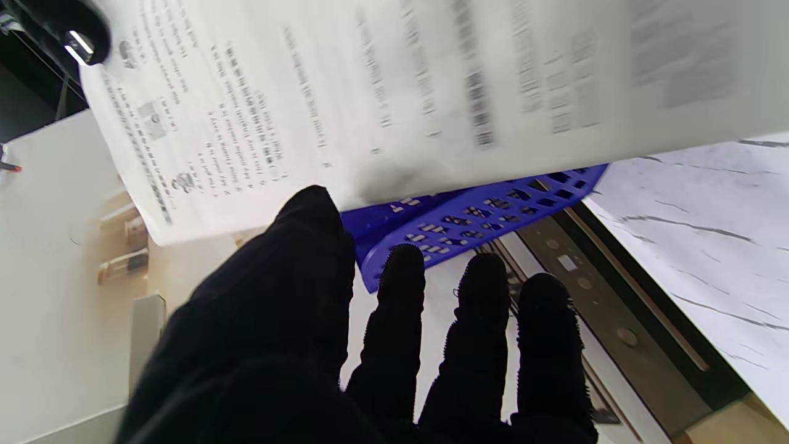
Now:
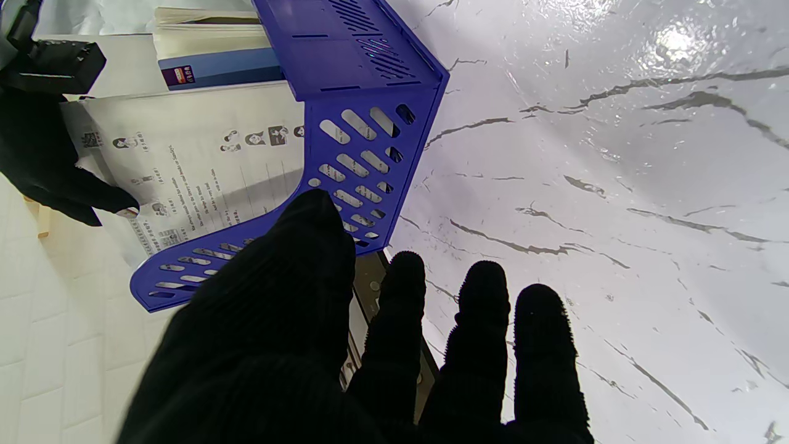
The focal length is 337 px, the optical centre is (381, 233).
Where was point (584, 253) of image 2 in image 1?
out of view
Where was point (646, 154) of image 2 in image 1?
out of view
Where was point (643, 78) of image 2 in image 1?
out of view
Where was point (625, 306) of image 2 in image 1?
out of view
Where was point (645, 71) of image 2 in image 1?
out of view
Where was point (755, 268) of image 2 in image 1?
out of view
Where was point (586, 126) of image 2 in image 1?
out of view
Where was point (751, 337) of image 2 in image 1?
out of view
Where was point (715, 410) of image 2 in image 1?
out of view
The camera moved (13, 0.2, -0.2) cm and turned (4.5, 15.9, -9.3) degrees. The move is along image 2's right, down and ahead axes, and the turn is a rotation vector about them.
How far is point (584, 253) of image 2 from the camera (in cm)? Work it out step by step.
In image 1: out of view, so can't triangulate
Estimated depth ≈ 20.1 cm
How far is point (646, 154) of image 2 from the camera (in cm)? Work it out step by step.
In image 1: out of view, so can't triangulate
Estimated depth ≈ 16.0 cm
